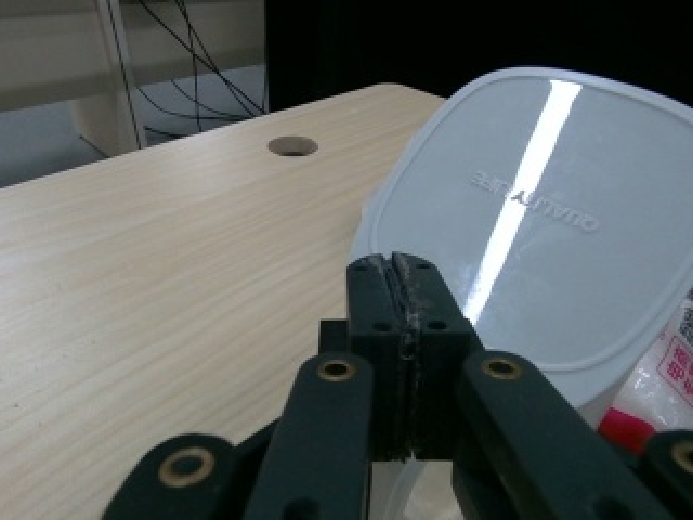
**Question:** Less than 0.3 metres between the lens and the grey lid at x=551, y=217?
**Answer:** yes

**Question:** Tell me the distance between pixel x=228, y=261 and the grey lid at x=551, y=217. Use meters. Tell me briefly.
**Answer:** About 0.222 metres.

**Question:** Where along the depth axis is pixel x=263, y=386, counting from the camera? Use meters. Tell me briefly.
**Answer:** Looks like 0.230 metres.

